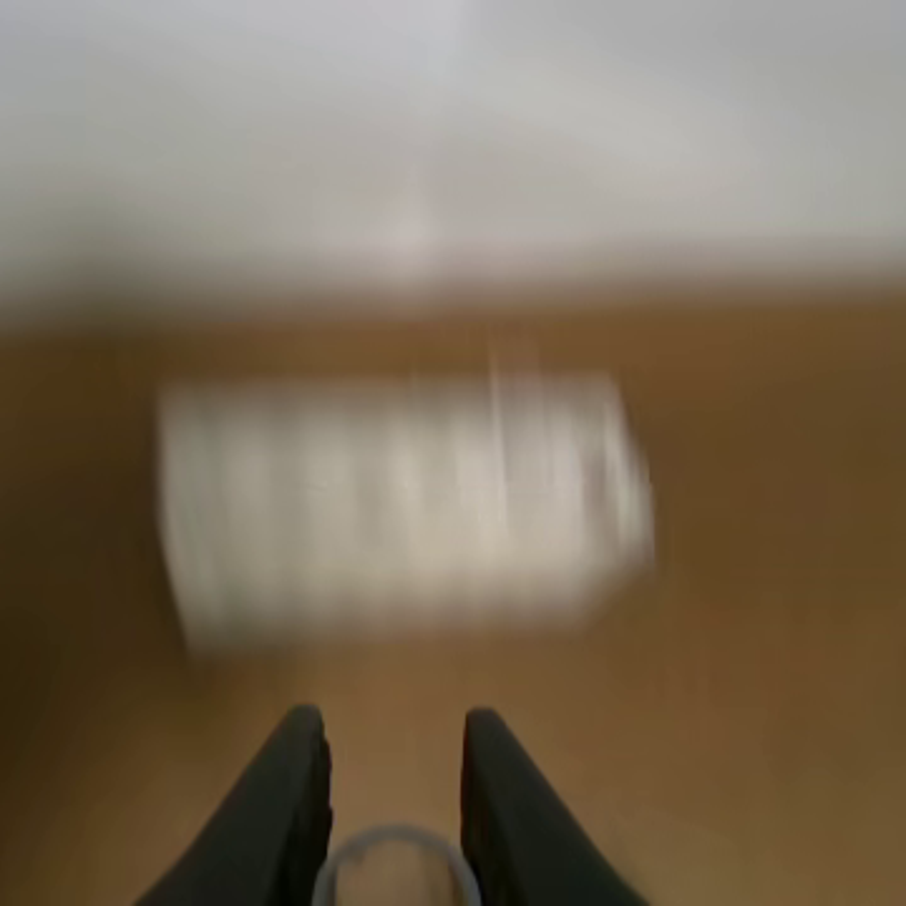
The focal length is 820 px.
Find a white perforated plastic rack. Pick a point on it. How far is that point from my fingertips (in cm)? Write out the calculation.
Where the fingertips would meet: at (392, 757), depth ≈ 9.6 cm
White perforated plastic rack: at (393, 507), depth ≈ 38.5 cm
Ahead = object depth − fingertip depth = 38.5 − 9.6 = 28.9 cm
Right of the fingertips ≈ 0.2 cm
Down from the fingertips ≈ -1.1 cm
Total distance = √(ahead² + right² + down²) = √(28.9² + 0.2² + (-1.1)²) = 28.9 cm
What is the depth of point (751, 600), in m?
0.392
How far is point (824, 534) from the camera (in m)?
0.415
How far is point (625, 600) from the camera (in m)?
0.383
